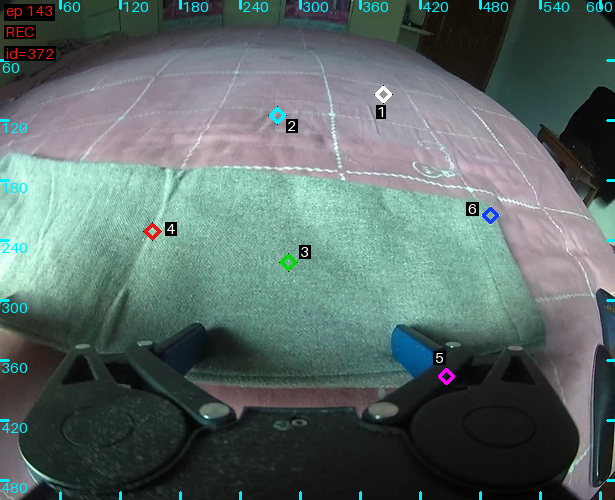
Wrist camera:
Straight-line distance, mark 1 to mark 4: 42.8 centimetres.
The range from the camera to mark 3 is 17.4 centimetres.
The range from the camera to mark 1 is 41.4 centimetres.
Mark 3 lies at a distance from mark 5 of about 12.1 centimetres.
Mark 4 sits 17.8 centimetres from the camera.
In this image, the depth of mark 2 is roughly 32.2 centimetres.
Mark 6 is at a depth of 22.1 centimetres.
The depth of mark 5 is 6.9 centimetres.
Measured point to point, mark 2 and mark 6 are 26.9 centimetres apart.
